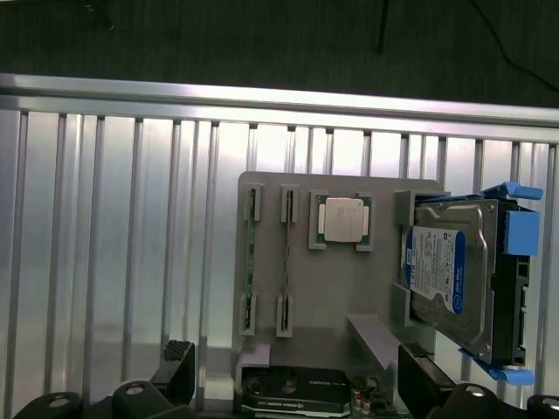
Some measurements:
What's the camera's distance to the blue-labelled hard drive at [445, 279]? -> The blue-labelled hard drive at [445, 279] lies at roughly 0.257 m from the camera.
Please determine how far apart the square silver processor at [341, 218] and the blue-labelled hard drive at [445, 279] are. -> The square silver processor at [341, 218] and the blue-labelled hard drive at [445, 279] are 0.113 m apart.
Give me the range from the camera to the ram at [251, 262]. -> From the viewpoint of this photo, the ram at [251, 262] is 0.345 m away.
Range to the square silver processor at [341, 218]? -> The square silver processor at [341, 218] lies at roughly 0.338 m from the camera.
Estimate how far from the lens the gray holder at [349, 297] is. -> Relative to the camera, the gray holder at [349, 297] sits at a depth of 0.352 m.
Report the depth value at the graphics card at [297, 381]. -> The graphics card at [297, 381] sits 0.303 m from the camera.
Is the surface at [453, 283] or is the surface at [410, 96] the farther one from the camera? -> Of the surface at [453, 283] and the surface at [410, 96], the more remote from the camera is the surface at [410, 96].
